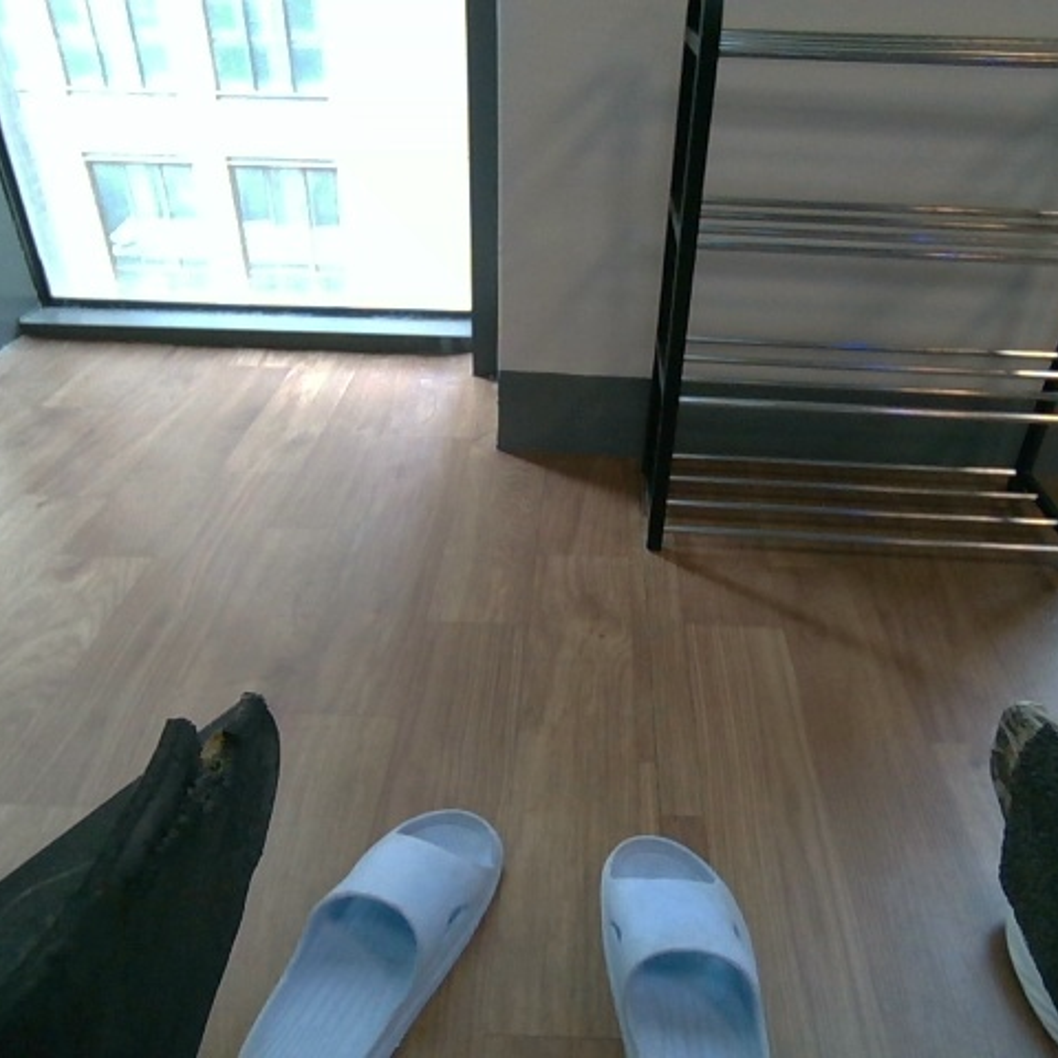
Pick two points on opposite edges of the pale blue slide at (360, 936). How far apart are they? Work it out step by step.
Real size ≈ 9.9 cm
Edge pixels: (315, 908), (437, 986)
Size in the image = √((437 - 315)² + (986 - 908)²) = 145 px
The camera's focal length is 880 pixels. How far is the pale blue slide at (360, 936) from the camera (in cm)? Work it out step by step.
Depth = focal length · real size / size in the image = 880 · 9.9 / 145 = 60.1 cm
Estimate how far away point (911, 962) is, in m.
0.595
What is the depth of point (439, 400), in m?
1.384
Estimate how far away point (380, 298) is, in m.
1.903
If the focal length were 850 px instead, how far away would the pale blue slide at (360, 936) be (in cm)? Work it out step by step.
Depth = focal length · real size / size in the image = 850 · 9.9 / 145 = 58.0 cm
